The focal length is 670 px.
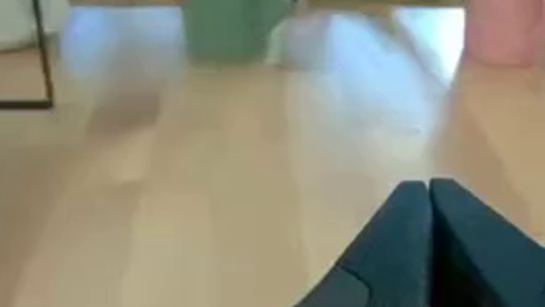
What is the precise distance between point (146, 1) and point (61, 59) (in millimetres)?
159

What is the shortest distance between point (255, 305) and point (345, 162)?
141 mm

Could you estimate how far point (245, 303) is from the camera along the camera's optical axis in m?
0.343

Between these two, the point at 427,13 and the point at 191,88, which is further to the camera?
the point at 427,13

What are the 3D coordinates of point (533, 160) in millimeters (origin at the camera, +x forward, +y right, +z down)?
(449, 181, 6)

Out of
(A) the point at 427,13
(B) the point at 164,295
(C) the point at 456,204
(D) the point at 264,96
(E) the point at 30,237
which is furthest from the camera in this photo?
(A) the point at 427,13

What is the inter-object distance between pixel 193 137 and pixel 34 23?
0.213 m

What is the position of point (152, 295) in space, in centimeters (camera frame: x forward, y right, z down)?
(34.9, -5.7, 6.9)

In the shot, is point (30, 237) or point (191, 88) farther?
point (191, 88)

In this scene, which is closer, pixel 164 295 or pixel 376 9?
pixel 164 295

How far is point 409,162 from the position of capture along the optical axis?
1.479 feet

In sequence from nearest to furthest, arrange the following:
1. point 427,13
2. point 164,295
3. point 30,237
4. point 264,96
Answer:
point 164,295
point 30,237
point 264,96
point 427,13

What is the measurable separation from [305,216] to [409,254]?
324 mm

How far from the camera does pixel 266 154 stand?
460 millimetres

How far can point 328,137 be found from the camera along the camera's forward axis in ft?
1.570

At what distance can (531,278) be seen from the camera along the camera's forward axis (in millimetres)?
70

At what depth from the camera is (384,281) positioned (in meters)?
0.071

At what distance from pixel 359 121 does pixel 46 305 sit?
0.822ft

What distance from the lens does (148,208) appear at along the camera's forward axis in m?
0.409

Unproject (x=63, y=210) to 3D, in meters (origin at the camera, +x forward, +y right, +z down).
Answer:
(0.409, -0.118, 0.032)

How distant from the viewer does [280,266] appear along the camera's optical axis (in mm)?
364

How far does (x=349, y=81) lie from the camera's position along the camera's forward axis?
0.555 metres

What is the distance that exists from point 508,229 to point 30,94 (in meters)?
0.502
